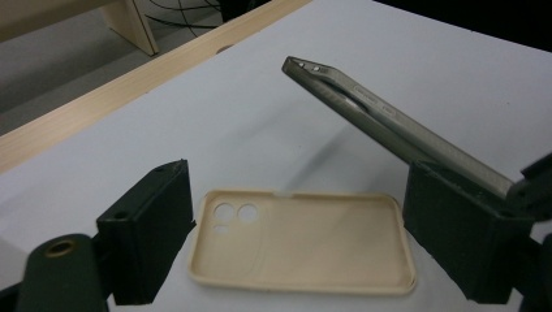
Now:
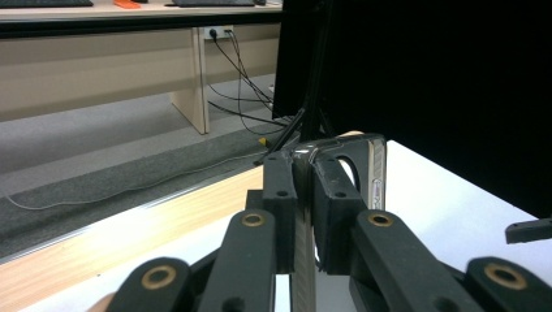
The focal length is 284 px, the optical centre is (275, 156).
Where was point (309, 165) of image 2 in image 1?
moved
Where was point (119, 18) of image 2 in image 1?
out of view
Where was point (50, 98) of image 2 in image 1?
out of view
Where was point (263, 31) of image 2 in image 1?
out of view
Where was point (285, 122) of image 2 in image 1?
hidden
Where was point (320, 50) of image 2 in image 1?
out of view
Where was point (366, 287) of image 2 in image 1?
on the gripper
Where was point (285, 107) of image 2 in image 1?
[234, 4]
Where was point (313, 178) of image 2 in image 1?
on the gripper
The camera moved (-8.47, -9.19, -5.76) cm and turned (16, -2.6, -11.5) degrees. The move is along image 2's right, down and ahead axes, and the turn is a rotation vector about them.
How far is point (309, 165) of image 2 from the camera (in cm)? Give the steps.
In image 1: it moved, so can't triangulate
Depth by eye ≈ 10.2 cm
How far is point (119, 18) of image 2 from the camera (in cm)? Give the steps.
In image 1: out of view, so can't triangulate
Depth by eye ≈ 87.7 cm
